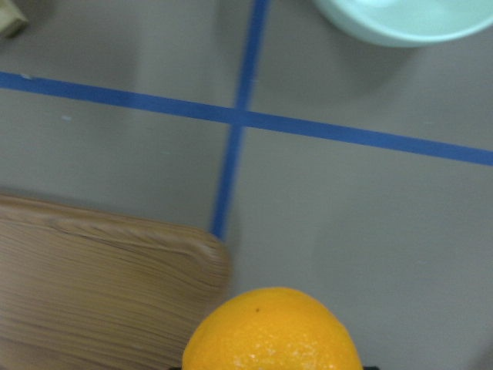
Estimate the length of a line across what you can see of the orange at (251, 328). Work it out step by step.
Physical size ≈ 6.2 cm
Edges: (196, 328), (345, 328)
Size in pixels = 345 - 196 = 149 px
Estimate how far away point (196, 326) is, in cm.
23.2
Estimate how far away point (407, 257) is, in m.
0.25
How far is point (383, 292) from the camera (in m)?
0.25
